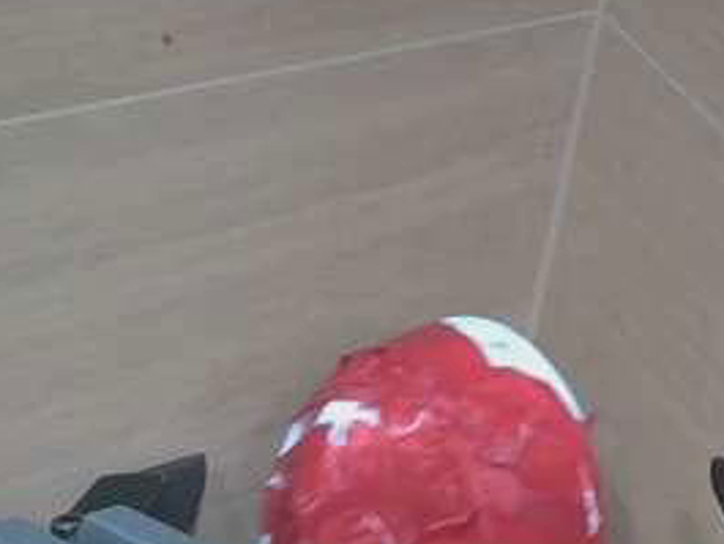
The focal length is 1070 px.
Where along the depth axis is pixel (372, 77), counting from the camera? In mm, please. Roughly is fine. Reply in plain English.
Answer: Looking through the camera, pixel (372, 77) is about 324 millimetres away.
Say the depth of pixel (17, 479). In mm, please. Roughly is fine. Reply in plain English.
Answer: The range from the camera to pixel (17, 479) is 226 millimetres.
Give an estimate of the distance between pixel (372, 77) and pixel (583, 86). In mm, please. Roughly is fine. Reply in plain English.
Answer: The distance of pixel (372, 77) from pixel (583, 86) is about 67 millimetres.
Under 800 millimetres from the camera, pixel (531, 25)? (Y/N)
Answer: Y
Tell me how far into the scene pixel (583, 86) sits, measured from the camera. In mm, please. Roughly is fine. Reply in plain English.
Answer: The estimated depth of pixel (583, 86) from the camera is 333 millimetres.
At what distance from the camera does pixel (290, 58) appear? In mm, please. Roughly is fine. Reply in plain English.
Answer: Pixel (290, 58) is at a depth of 326 millimetres.
